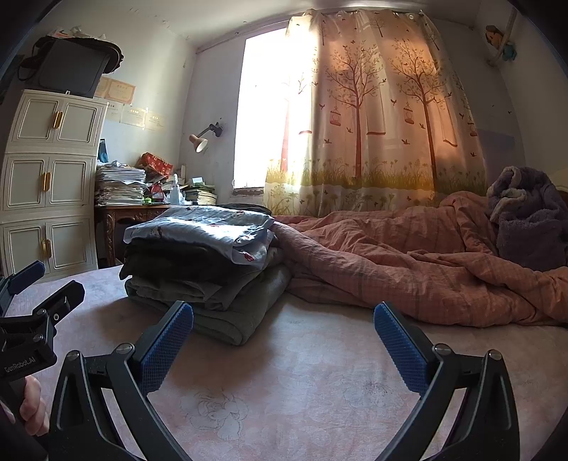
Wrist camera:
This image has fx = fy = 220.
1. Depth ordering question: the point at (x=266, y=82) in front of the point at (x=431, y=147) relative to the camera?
Nope.
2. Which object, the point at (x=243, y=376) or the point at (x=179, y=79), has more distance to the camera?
The point at (x=179, y=79) lies farther out.
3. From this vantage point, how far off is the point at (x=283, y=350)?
The depth is 272 millimetres.
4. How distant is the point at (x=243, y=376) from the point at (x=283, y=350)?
About 72 millimetres.
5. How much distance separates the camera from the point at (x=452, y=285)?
It's roughly 330 millimetres from the lens.
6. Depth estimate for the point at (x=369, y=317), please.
The point at (x=369, y=317) sits about 363 millimetres away.
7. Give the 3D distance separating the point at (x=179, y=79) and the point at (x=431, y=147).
Roughly 2304 millimetres.
